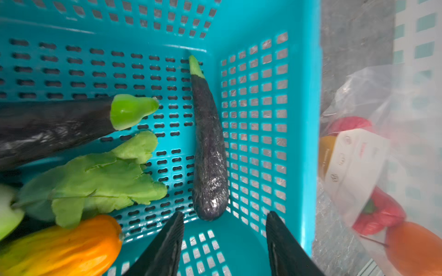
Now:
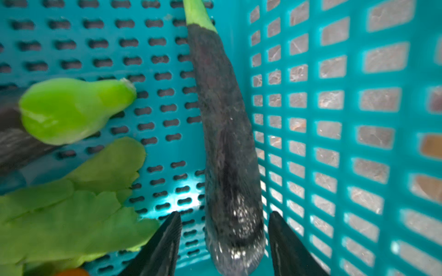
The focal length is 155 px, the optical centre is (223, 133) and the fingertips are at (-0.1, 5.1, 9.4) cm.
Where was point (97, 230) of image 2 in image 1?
[132, 183]
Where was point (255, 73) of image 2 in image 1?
[224, 100]
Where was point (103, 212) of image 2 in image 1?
[134, 174]
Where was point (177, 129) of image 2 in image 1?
[178, 129]
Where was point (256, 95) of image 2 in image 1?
[224, 111]
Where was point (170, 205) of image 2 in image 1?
[168, 179]
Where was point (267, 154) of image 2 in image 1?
[230, 143]
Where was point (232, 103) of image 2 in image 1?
[213, 114]
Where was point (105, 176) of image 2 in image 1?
[132, 154]
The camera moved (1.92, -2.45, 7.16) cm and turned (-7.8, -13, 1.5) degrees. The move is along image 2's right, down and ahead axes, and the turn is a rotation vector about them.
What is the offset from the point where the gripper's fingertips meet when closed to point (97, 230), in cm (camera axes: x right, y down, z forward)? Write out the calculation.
In image 1: (132, 183)
Lens distortion: small
Corrected for the turn = (132, 183) rotated by (7.8, 13, -1.5) degrees = (177, 159)
Disparity in x = 177 - 97 = 80 px
Pixels from centre = 177 - 223 = -46 px
Depth = (focal length * move right - pixels from centre * move ahead) / disparity = (155 * 1.92 - (-46) * 7.16) / 80 = (297.6 - (-329.36)) / 80 = 626.96 / 80 = 7.8 cm
Right of the camera ≈ -6.4 cm
Down from the camera ≈ 4.6 cm
From the fingertips = (right, down, depth) - fingertips = (-6.4, 4.6, 7.8) - (-0.1, 5.1, 9.4) = (-6.3, -0.5, -1.6) cm
Would closing now pinch that exact spot? no
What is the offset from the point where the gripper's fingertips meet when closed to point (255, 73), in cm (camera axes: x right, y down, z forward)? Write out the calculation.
In image 1: (224, 100)
Lens distortion: small
Corrected for the turn = (224, 100) rotated by (7.8, 13, -1.5) degrees = (259, 75)
Disparity in x = 259 - 255 = 4 px, too small to triangulate
Depth by eye ≈ 9.1 cm
Right of the camera ≈ 1.9 cm
Down from the camera ≈ -3.3 cm
From the fingertips = (right, down, depth) - fingertips = (1.9, -3.3, 9.1) - (-0.1, 5.1, 9.4) = (2.0, -8.4, -0.3) cm
Would closing now pinch that exact spot? no
